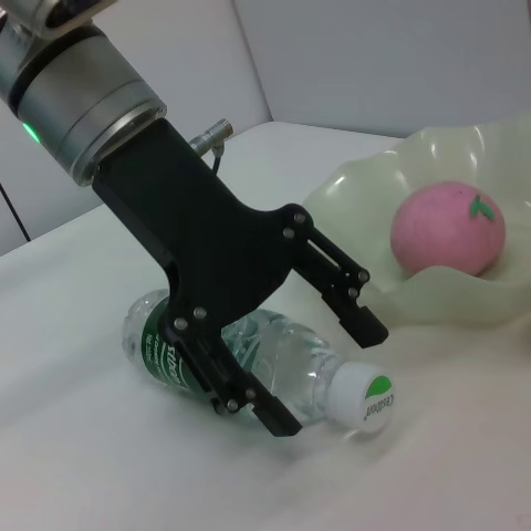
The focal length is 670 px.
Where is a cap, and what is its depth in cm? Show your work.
Position in the image: (360, 397)
Opposite edges: (352, 427), (370, 364)
Apparent size = √((370 − 352)² + (427 − 364)²) = 66 px
Real size ≈ 3.0 cm
Distance from the camera = focal length × real size / apparent size = 670 × 3.0 / 66 = 30.5 cm
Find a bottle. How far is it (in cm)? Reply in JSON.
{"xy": [321, 386], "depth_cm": 32.8}
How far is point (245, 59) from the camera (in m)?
0.853
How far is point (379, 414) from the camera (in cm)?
31.9
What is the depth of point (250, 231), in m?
0.288
